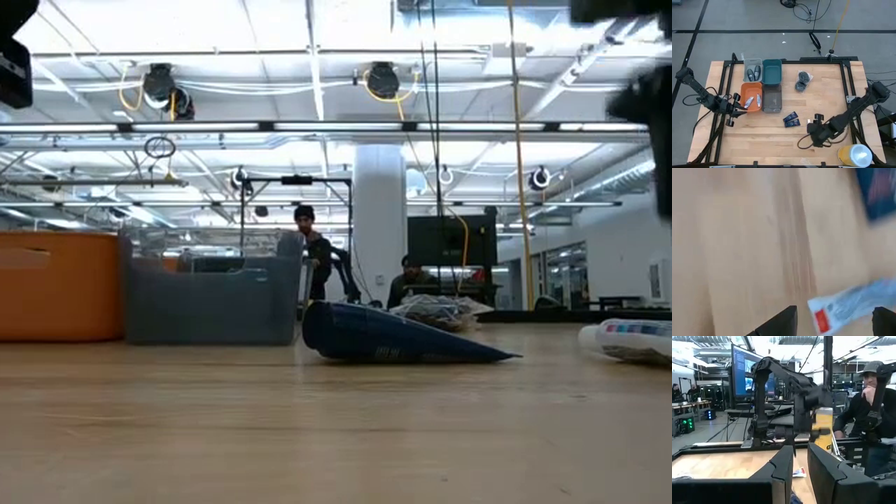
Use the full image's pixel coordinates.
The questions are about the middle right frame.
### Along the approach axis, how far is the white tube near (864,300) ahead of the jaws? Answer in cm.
6.1cm

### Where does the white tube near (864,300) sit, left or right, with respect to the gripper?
Right

